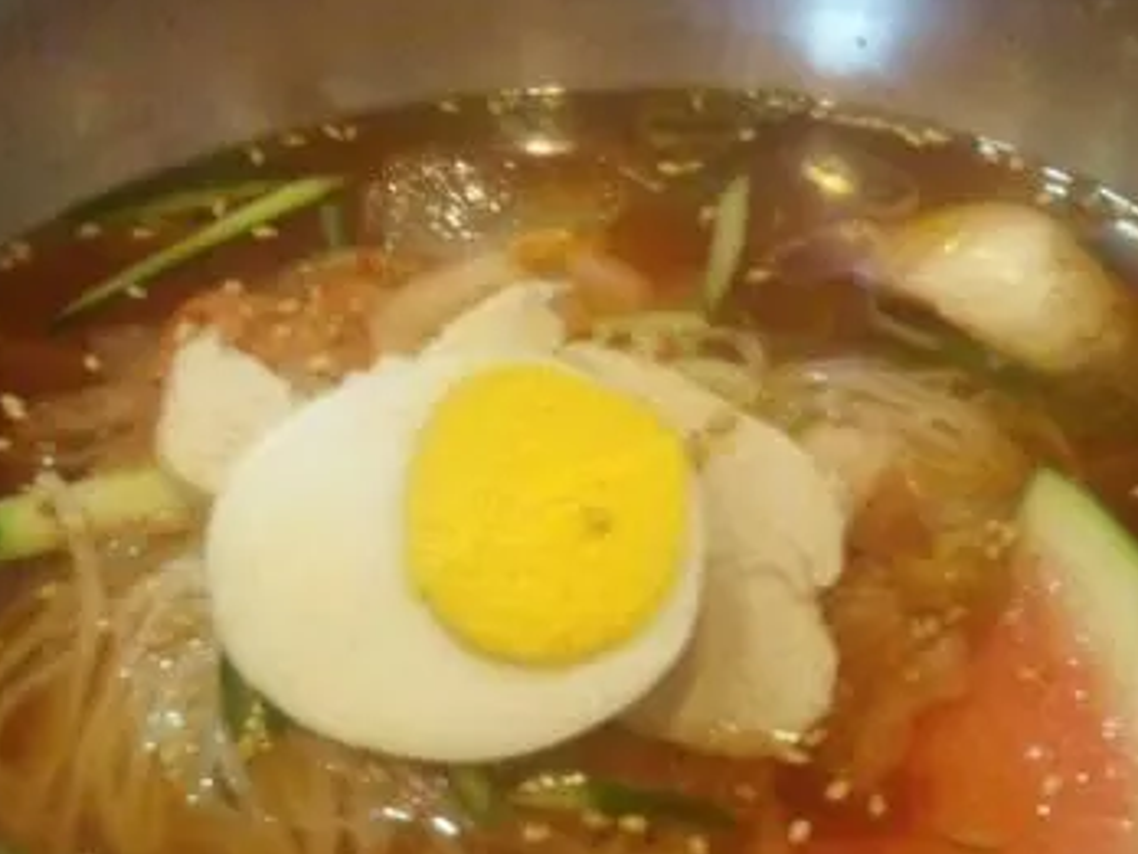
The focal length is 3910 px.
[request] What is the depth value of the boiled egg half at x=459, y=554? Round it.
[reply] About 42 cm
[request] Measure the straight-line distance from the boiled egg half at x=459, y=554 to the surface at x=83, y=757. Round it.
[reply] About 5 cm
[request] Can you tell how far the surface at x=783, y=368 is from the camera? Round it.
[reply] About 48 cm
[request] What's the distance to the surface at x=83, y=757 from the camera position? Round it.
[reply] About 42 cm
[request] the surface at x=622, y=495 vs the surface at x=537, y=253, which is further away
[reply] The surface at x=537, y=253
[request] The surface at x=783, y=368 to the surface at x=537, y=253, how far? Round it.
[reply] About 4 cm
